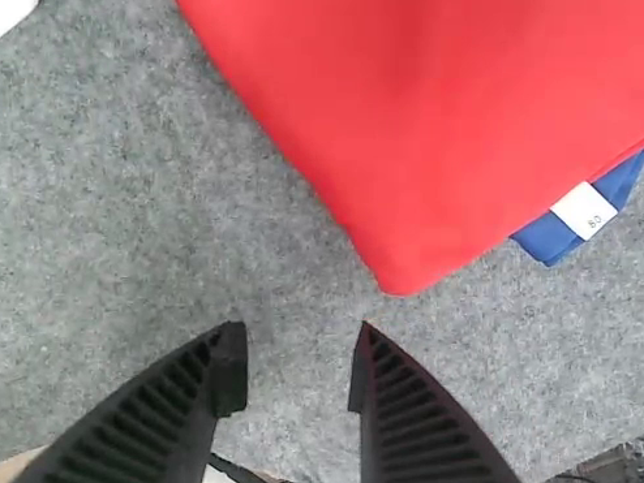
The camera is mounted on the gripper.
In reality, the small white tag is 16 millimeters wide.
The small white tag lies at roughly 200 millimeters from the camera.
